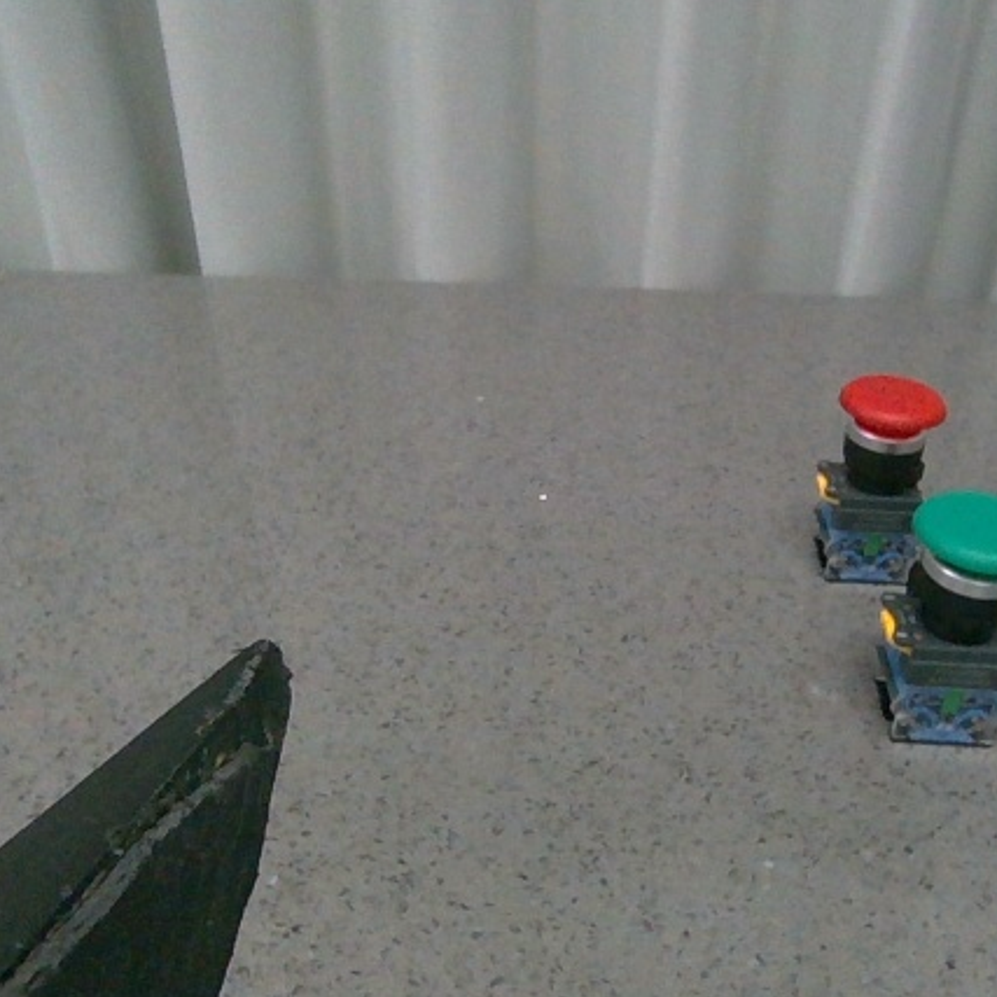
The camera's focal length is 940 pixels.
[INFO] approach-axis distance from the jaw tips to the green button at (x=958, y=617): 131 millimetres
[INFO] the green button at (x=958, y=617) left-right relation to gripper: right
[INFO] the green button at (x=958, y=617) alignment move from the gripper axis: right 101 millimetres / down 104 millimetres
